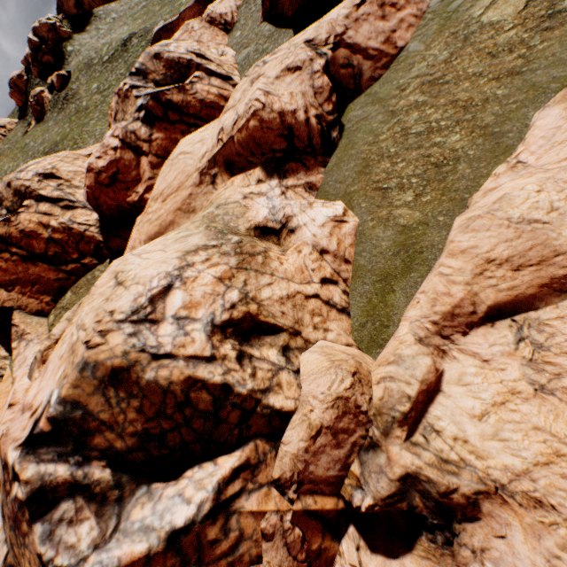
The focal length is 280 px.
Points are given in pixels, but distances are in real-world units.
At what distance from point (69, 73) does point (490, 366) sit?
73273 millimetres

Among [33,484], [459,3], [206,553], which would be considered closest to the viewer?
[206,553]

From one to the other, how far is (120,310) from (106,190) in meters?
17.8

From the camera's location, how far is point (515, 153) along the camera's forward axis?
31.9 feet

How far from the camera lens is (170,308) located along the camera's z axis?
7988mm

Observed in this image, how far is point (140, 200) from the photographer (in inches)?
837

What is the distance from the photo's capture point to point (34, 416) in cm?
762

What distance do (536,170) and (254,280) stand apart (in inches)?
345

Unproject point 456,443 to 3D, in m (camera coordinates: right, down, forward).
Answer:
(3.97, 3.67, 6.50)

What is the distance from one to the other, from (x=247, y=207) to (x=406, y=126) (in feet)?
26.8

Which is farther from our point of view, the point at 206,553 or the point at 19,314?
the point at 19,314

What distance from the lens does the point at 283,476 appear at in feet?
23.4

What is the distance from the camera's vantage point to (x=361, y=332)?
10375 millimetres

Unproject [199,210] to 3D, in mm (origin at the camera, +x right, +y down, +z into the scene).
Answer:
(-4850, -4234, 16422)

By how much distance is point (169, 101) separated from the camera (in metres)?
21.0

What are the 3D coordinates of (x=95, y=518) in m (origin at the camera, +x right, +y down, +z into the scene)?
(-4.40, 5.50, 6.62)

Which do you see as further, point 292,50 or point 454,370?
point 292,50

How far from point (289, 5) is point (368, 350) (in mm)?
29037

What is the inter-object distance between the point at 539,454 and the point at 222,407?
682cm

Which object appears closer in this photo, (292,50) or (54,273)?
(292,50)

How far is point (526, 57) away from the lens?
37.3 feet

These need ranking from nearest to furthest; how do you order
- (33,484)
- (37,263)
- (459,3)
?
(33,484) < (459,3) < (37,263)

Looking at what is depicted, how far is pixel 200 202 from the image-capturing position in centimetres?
1636
